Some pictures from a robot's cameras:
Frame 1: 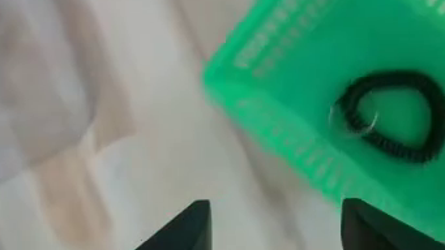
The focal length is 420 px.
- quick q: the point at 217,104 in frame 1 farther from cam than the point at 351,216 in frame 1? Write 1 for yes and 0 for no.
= 1
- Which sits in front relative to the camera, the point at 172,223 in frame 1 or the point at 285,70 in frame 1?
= point at 172,223 in frame 1
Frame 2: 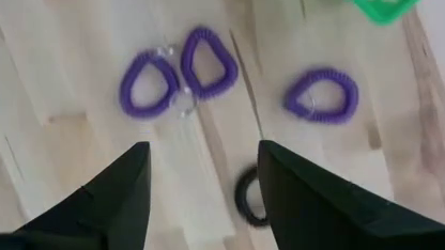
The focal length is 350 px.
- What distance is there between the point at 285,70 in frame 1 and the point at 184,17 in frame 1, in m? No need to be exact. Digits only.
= 0.07
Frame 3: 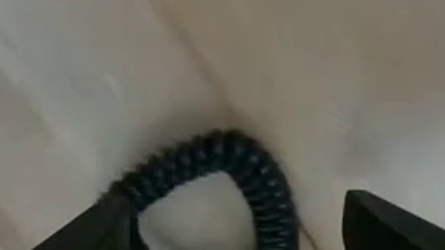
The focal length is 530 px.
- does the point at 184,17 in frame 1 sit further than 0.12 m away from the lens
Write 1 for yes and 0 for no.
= 1
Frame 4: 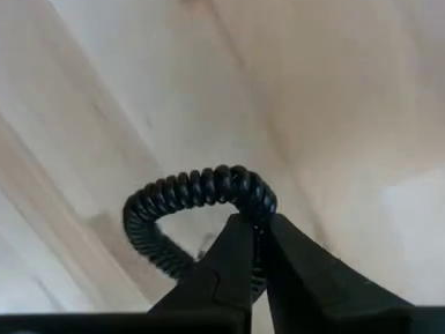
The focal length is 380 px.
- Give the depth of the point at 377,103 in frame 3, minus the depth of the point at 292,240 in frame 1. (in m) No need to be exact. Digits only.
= -0.13
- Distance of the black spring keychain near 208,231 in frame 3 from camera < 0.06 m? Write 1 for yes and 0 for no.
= 0
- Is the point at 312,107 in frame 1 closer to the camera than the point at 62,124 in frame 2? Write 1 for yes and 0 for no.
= 1
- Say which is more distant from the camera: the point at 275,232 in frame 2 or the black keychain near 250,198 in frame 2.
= black keychain near 250,198 in frame 2
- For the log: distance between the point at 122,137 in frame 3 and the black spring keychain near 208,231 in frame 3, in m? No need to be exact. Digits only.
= 0.03
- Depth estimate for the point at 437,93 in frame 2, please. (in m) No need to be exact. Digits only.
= 0.28
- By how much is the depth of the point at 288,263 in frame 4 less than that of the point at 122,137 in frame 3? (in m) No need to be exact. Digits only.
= 0.05
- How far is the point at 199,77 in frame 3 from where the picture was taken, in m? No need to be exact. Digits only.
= 0.11
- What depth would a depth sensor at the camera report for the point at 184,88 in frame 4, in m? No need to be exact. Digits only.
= 0.12
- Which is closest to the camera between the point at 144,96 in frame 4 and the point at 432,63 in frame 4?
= point at 432,63 in frame 4
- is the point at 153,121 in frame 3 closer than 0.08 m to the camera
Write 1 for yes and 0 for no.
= 0
